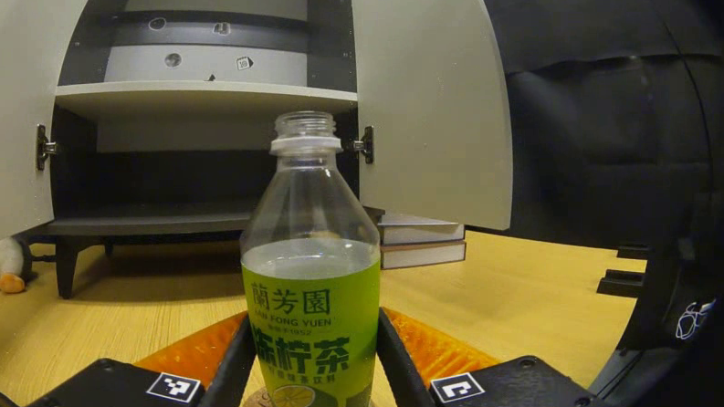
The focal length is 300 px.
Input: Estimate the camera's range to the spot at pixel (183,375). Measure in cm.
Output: 7.3 cm
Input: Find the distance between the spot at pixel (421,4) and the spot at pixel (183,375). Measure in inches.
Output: 17.3 in
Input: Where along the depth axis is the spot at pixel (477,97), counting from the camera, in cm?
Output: 25.9 cm
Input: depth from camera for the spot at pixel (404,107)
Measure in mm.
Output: 350 mm
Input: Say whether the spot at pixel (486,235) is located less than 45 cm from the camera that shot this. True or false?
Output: false
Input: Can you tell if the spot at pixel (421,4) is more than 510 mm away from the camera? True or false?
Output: false
